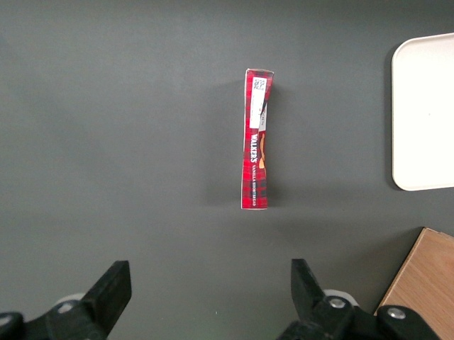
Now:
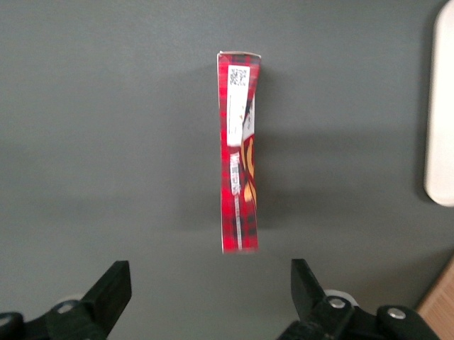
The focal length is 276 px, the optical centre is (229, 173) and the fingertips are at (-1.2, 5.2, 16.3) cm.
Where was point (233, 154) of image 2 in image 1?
[253, 134]
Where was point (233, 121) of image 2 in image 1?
[254, 112]
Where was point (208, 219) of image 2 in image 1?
[228, 197]
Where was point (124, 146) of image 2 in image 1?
[168, 137]
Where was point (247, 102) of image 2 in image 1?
[264, 101]
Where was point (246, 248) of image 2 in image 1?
[258, 206]
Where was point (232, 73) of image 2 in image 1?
[255, 81]
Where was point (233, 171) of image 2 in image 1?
[253, 146]
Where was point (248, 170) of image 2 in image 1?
[261, 152]
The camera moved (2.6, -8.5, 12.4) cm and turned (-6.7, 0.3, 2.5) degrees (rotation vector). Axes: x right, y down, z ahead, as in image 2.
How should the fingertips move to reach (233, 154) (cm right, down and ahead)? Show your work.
Match in image 1: (253, 134)
Lens distortion: small
Corrected for the turn = (253, 134) rotated by (6.7, -0.3, -2.5) degrees = (250, 99)
Shift in y = 99 - 154 = -55 px
Pixels from centre = 99 - 173 = -74 px
Depth = (focal length × move down - pixels from centre × move ahead) / shift = (276 × (-8.5) - (-74) × 12.4) / (-55) = (-2346 - (-917.6)) / (-55) = -1428.4 / (-55) = 26.0 cm
Right of the camera = (x - centre x) × depth / focal length = (233 - 229) × 26.0 / 276 = 0.4 cm
Down from the camera = (y - centre y) × depth / focal length = (154 - 173) × 26.0 / 276 = -1.8 cm
Offset = (right, down, depth) - fingertips = (0.4, -1.8, 26.0) - (-1.2, 5.2, 16.3) = (1.6, -7.0, 9.7) cm
If I closed now, would that point be between the fingertips? no
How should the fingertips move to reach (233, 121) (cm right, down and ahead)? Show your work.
Match in image 1: (254, 112)
Lens distortion: small
Corrected for the turn = (254, 112) rotated by (6.7, -0.3, -2.5) degrees = (250, 76)
Shift in y = 76 - 121 = -45 px
Pixels from centre = 76 - 173 = -97 px
Depth = (focal length × move down - pixels from centre × move ahead) / shift = (276 × (-8.5) - (-97) × 12.4) / (-45) = (-2346 - (-1202.8)) / (-45) = -1143.2 / (-45) = 25.4 cm
Right of the camera = (x - centre x) × depth / focal length = (233 - 229) × 25.4 / 276 = 0.4 cm
Down from the camera = (y - centre y) × depth / focal length = (121 - 173) × 25.4 / 276 = -4.8 cm
Offset = (right, down, depth) - fingertips = (0.4, -4.8, 25.4) - (-1.2, 5.2, 16.3) = (1.6, -10.0, 9.1) cm
If I closed now, would that point be between the fingertips? no
